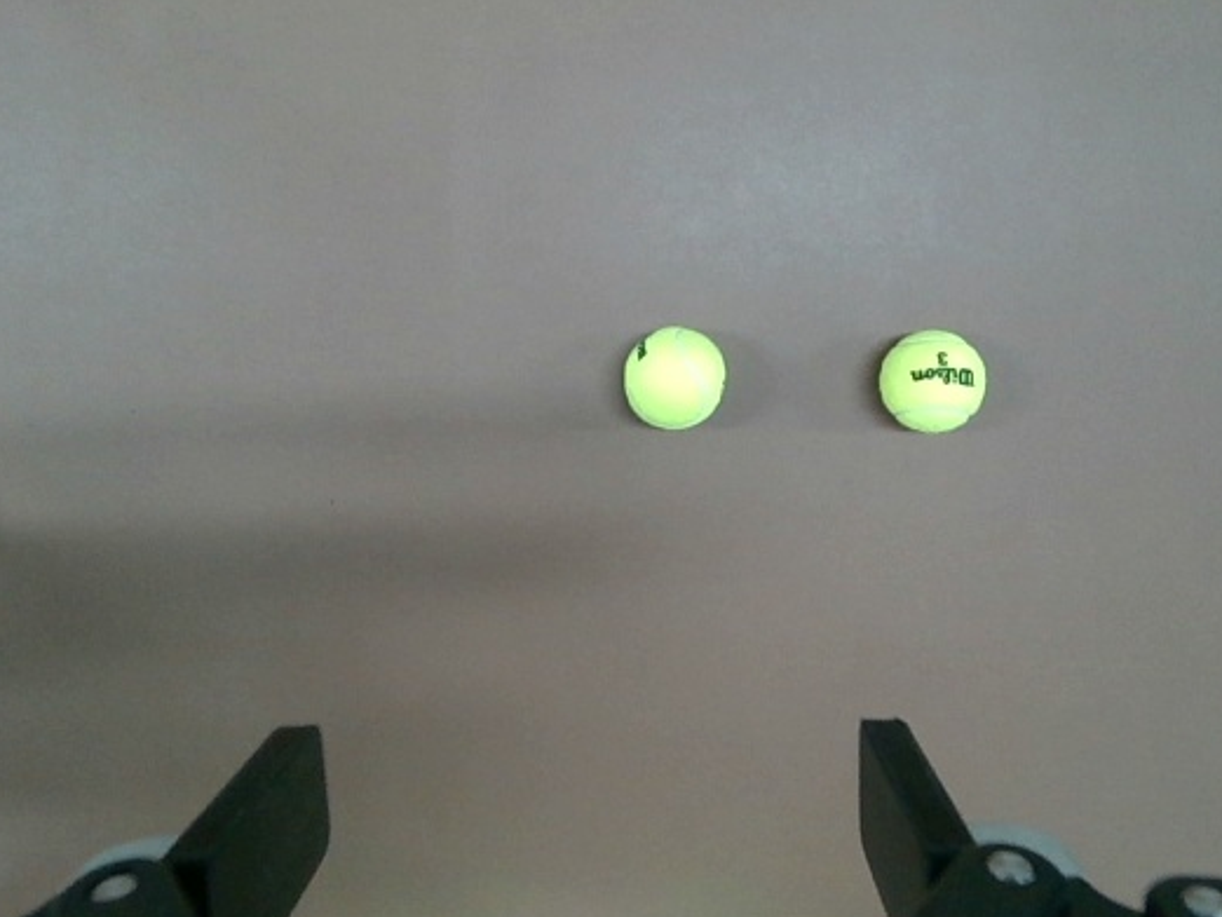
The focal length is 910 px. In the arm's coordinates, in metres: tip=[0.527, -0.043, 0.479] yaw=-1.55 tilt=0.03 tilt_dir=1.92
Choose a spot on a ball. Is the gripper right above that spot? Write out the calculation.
Ball: pixel (676, 367)
Spot straight below the gripper: (648, 416)
Gap right in the image ≈ 0.018 m
Gap up in the image ≈ 0.033 m
Image right, in the arm's axes = (cos(yaw), sin(yaw)) = (cos(-1.55), sin(-1.55)) = (0.021, -1.000)
Image up, in the arm's axes = (-sin(yaw), cos(yaw)) = (1.000, 0.021)
Move = gap right × image right + gap up × image up = 0.018 × (0.021, -1.000) + 0.033 × (1.000, 0.021) = (0.033, -0.017) m
New position = tip + move = (0.527, -0.043) + (0.033, -0.017) = (0.560, -0.060) m
Length of the move = √(0.033² + (-0.017)²) = 0.037 m
Lined up (within 0.02 m)? 0.037 ≥ 0.02, so no
